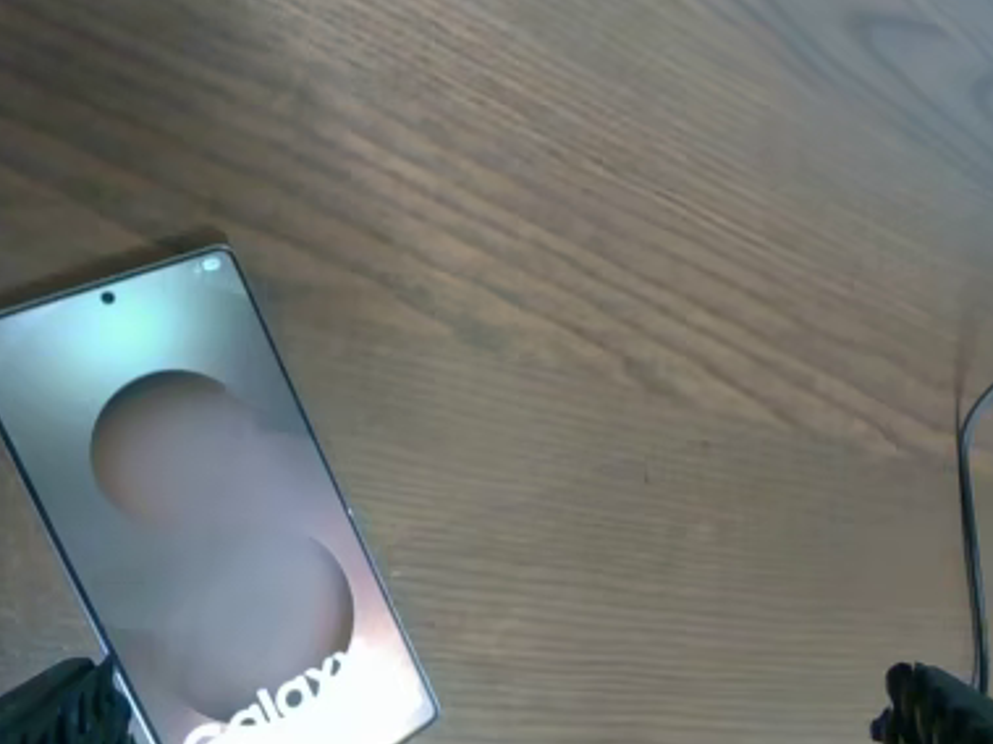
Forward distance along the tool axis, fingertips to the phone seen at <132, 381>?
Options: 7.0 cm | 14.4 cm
14.4 cm
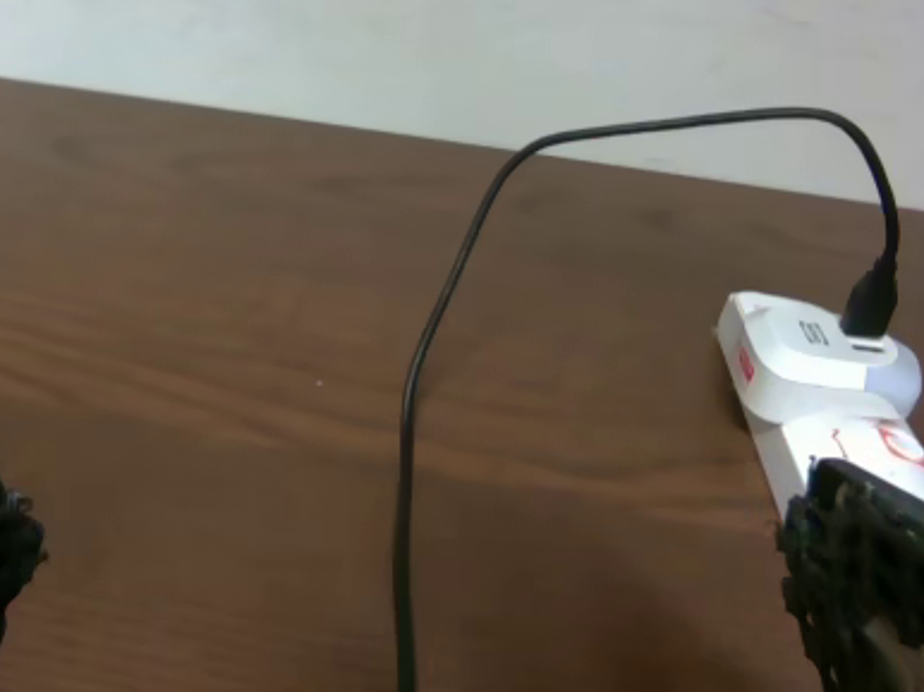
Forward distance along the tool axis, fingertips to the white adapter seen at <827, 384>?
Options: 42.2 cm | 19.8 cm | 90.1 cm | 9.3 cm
19.8 cm
